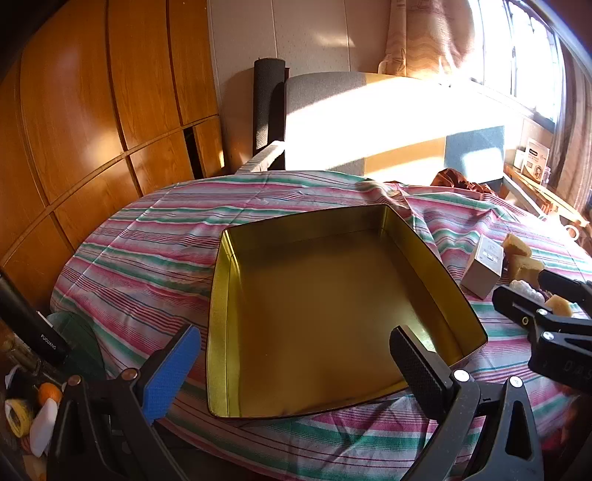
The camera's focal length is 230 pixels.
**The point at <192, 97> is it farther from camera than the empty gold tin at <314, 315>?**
Yes.

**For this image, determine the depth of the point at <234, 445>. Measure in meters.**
Looks like 0.160 meters.

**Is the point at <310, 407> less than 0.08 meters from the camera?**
No.

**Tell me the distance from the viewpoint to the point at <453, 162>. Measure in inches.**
The camera is 30.8 inches from the point at <453, 162>.

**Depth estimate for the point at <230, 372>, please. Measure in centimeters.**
About 22.0 centimeters.

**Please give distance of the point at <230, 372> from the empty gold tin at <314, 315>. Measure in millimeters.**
They're about 121 millimeters apart.

